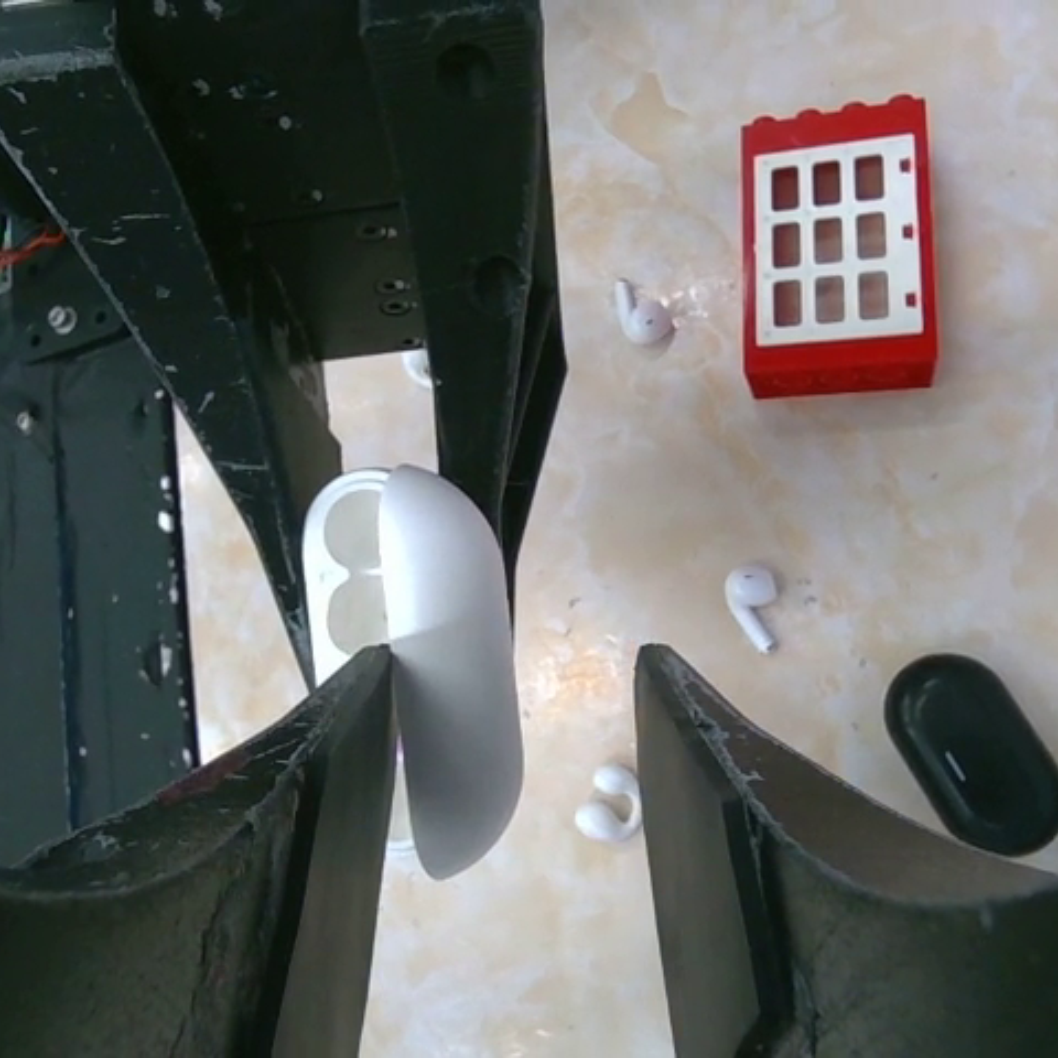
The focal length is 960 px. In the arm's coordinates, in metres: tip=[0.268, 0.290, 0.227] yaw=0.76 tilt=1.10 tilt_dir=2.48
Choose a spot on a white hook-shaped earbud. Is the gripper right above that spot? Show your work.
White hook-shaped earbud: pixel (642, 314)
Going straight down, the gripper lands at: (517, 667)
Gap right in the image ≈ -0.013 m (as if seen from straight overhead; perspective puts the point's pixel right of the landing spot)
Gap up in the image ≈ 0.150 m
Image right, in the arm's axes = (cos(yaw), sin(yaw)) = (cos(0.76), sin(0.76)) = (0.725, 0.689)
Image up, in the arm's axes = (-sin(yaw), cos(yaw)) = (-0.689, 0.725)
Move = gap right × image right + gap up × image up = -0.013 × (0.725, 0.689) + 0.150 × (-0.689, 0.725) = (-0.113, 0.100) m
New position = tip + move = (0.268, 0.290) + (-0.113, 0.100) = (0.155, 0.390) m
Length of the move = √((-0.113)² + 0.100²) = 0.151 m
Lined up (within 0.02 m)? 0.151 ≥ 0.02, so no
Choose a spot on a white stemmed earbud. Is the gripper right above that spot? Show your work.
White stemmed earbud: pixel (752, 583)
Going straight down, the gripper lands at: (517, 667)
Gap right in the image ≈ 0.024 m
Gap up in the image ≈ 0.044 m
Image right, in the arm's axes = (cos(yaw), sin(yaw)) = (cos(0.76), sin(0.76)) = (0.725, 0.689)
Image up, in the arm's axes = (-sin(yaw), cos(yaw)) = (-0.689, 0.725)
Move = gap right × image right + gap up × image up = 0.024 × (0.725, 0.689) + 0.044 × (-0.689, 0.725) = (-0.013, 0.048) m
New position = tip + move = (0.268, 0.290) + (-0.013, 0.048) = (0.255, 0.338) m
Length of the move = √((-0.013)² + 0.048²) = 0.050 m
Lined up (within 0.02 m)? 0.050 ≥ 0.02, so no
